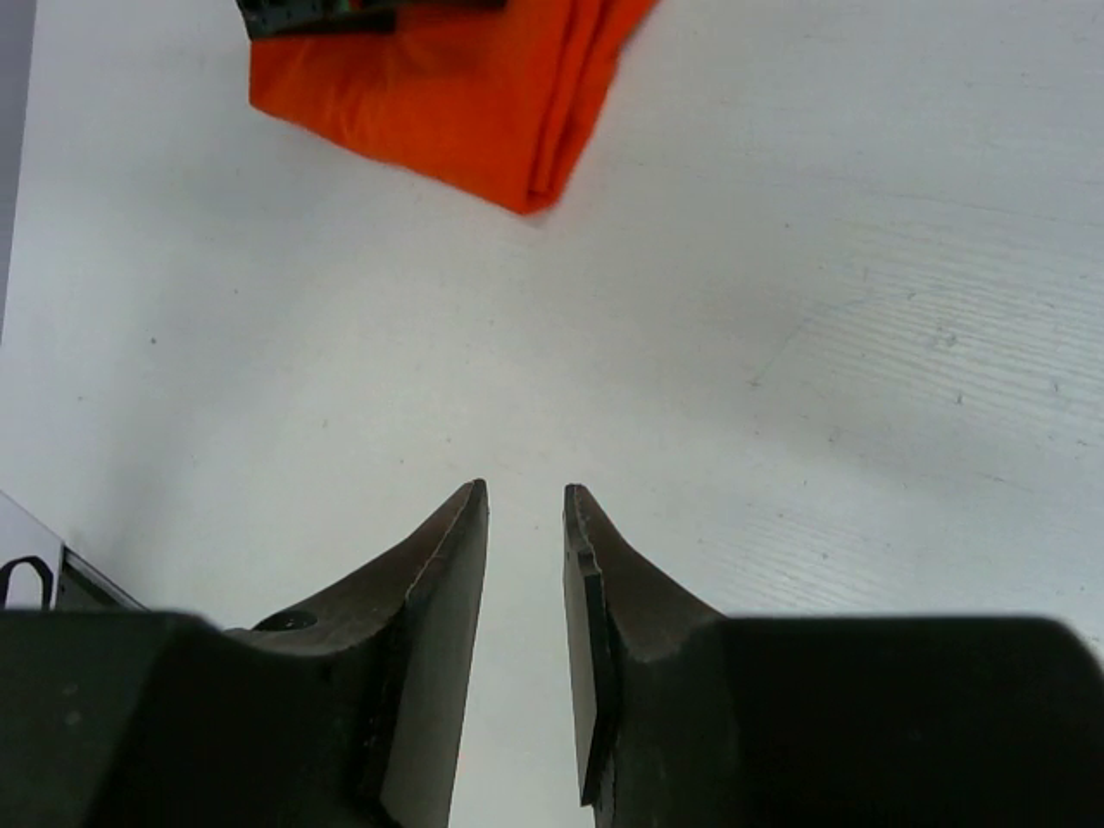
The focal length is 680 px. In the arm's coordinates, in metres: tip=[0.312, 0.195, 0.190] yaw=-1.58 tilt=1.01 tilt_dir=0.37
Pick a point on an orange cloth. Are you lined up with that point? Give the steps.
Orange cloth: at (480, 102)
Going straight down, the gripper lands at: (738, 470)
Error right in the picture ≈ -0.118 m
Error up in the picture ≈ 0.180 m
Picture right, in the arm's axes = (cos(yaw), sin(yaw)) = (cos(-1.58), sin(-1.58)) = (-0.009, -1.000)
Picture up, in the arm's axes = (-sin(yaw), cos(yaw)) = (1.000, -0.009)
Move = error right * picture right + error up * picture up = -0.118 * (-0.009, -1.000) + 0.180 * (1.000, -0.009) = (0.181, 0.116) m
New position = tip + move = (0.312, 0.195) + (0.181, 0.116) = (0.493, 0.311) m
Length of the move = sqrt(0.181^2 + 0.116^2) = 0.215 m
Lined up (within 0.02 m)? 0.215 >= 0.02, so no
